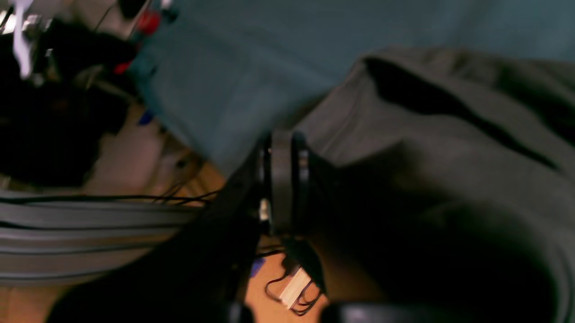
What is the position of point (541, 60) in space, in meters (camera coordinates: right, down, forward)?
(0.174, -0.069, 0.165)

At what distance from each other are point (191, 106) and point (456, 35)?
0.314 meters

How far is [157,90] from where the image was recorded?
15.97 inches

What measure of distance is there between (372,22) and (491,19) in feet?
0.311

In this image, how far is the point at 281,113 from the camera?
0.268 meters

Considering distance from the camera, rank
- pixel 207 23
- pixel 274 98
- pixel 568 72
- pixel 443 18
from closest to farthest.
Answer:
pixel 568 72, pixel 443 18, pixel 274 98, pixel 207 23

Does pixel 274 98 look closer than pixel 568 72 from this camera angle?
No

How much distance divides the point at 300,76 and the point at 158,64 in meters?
0.294

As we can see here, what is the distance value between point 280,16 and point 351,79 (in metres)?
0.153

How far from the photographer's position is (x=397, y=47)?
0.716ft

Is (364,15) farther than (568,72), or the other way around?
(364,15)

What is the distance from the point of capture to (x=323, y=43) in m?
0.261

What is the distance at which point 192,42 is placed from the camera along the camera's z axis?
1.264 feet

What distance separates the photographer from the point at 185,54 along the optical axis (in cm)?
38.8

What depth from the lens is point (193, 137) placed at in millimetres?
336

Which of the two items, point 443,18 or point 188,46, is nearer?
point 443,18

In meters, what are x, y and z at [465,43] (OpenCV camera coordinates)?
(0.139, -0.093, 0.191)

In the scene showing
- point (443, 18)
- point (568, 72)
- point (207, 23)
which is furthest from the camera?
point (207, 23)

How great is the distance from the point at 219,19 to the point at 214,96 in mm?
127

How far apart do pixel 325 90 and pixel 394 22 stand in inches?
3.40

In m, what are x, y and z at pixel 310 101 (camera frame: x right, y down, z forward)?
(0.023, -0.062, 0.253)

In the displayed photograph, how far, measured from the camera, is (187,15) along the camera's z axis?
0.411 m

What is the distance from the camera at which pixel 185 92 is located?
14.35 inches
